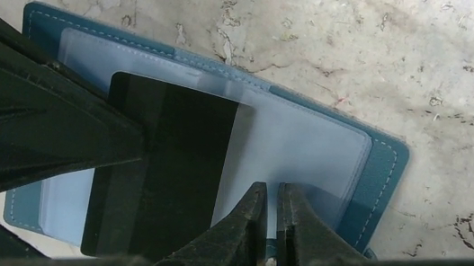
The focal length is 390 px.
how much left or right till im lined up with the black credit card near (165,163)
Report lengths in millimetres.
44 millimetres left.
